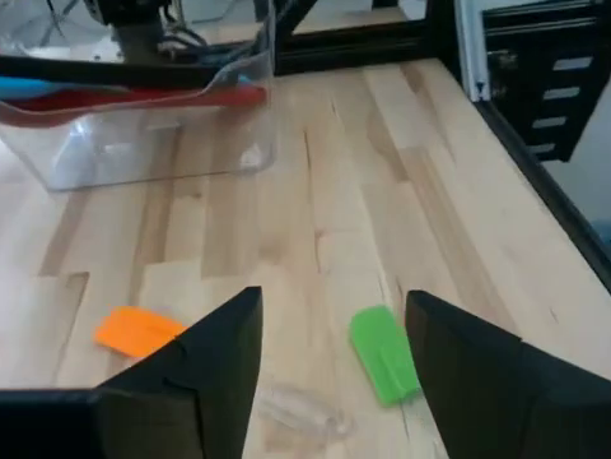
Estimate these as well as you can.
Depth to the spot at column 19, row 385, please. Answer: 25.5 cm.
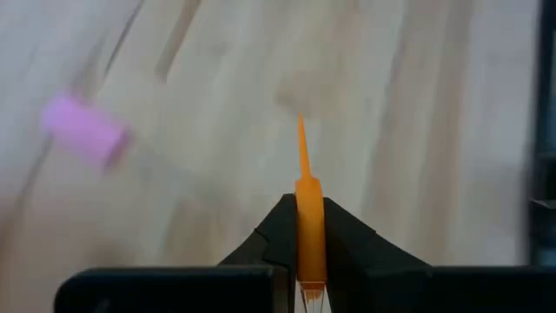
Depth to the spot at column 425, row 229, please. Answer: 26.4 cm.
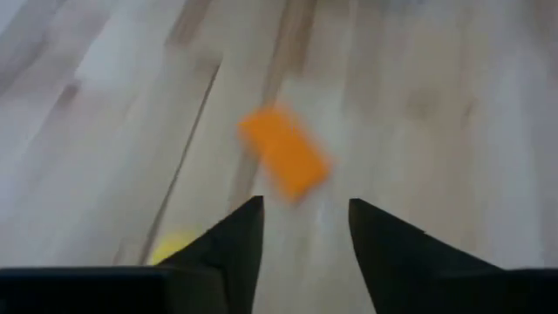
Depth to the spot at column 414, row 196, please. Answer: 18.1 cm.
